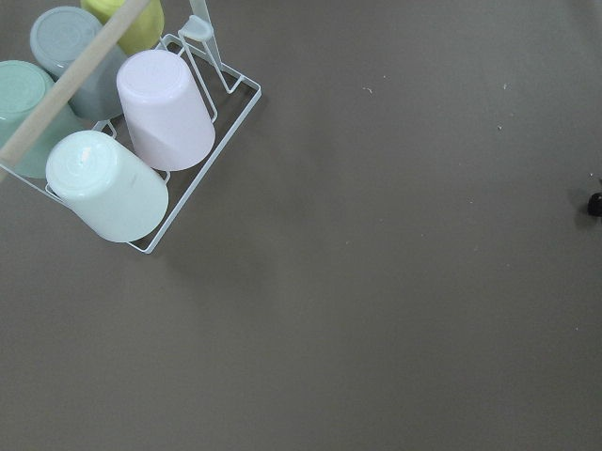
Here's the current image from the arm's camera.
Identify whichever of the point at (532, 182) and the point at (92, 392) lies farther from the camera.
the point at (532, 182)
How far away from the viewer does the point at (20, 186) sit, in inches?
roughly 19.0 inches
The point at (458, 345) — depth, in inches?
roughly 18.2 inches
i need the depth for the point at (417, 311)
Answer in inches.
roughly 18.4 inches
Depth estimate for the point at (361, 199), please. Answer in inches.
roughly 19.4 inches
